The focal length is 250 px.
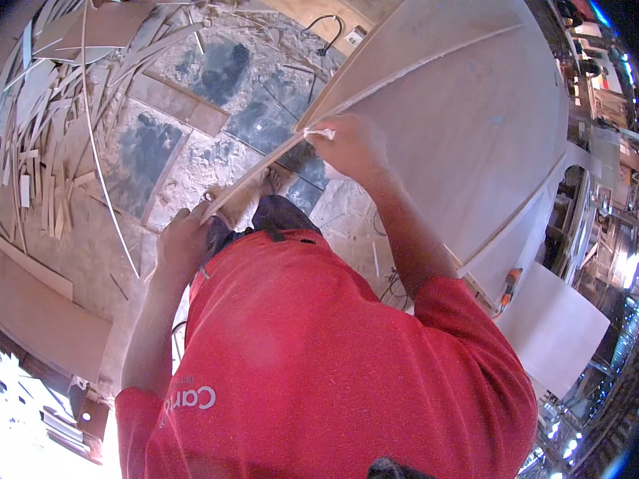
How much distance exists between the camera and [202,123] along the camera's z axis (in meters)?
1.036

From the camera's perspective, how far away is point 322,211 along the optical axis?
1439 mm

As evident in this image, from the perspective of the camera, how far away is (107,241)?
97.0 cm

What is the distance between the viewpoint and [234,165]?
1.188 metres

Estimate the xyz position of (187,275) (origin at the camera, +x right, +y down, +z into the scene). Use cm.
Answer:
(-19.7, 5.3, 32.6)

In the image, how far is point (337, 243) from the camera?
1.583 metres

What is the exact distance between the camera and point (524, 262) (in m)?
0.986

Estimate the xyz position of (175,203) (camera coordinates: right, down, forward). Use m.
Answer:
(-0.747, -0.196, 1.120)

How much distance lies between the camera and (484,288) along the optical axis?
34.81 inches

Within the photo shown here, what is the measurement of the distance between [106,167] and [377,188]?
4.313 feet

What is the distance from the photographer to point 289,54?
1.103 m

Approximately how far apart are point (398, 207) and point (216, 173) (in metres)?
1.087

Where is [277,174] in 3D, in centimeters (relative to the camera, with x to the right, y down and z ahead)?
(-22.0, -34.9, 126.8)

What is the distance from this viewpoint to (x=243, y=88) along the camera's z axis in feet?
3.494
